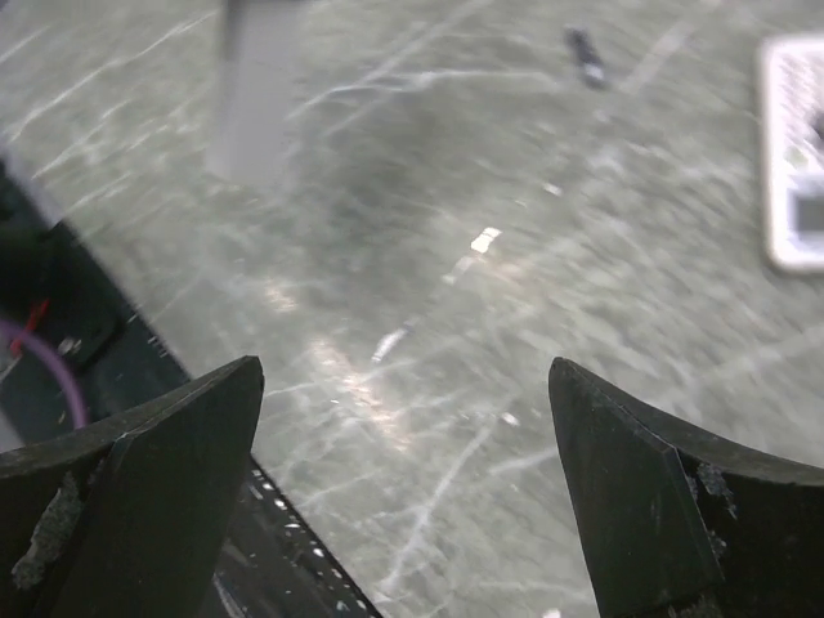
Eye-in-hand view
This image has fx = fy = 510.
Q: Would the gripper still be short of the slim white remote control at pixel 791,61 after advancing 100 mm in the direction it points? (Y/N)
A: Y
Q: Tell me the sideways offset of the slim white remote control at pixel 791,61 relative to the end effector. I need it in millimeters. No need to be exact.
A: right by 206
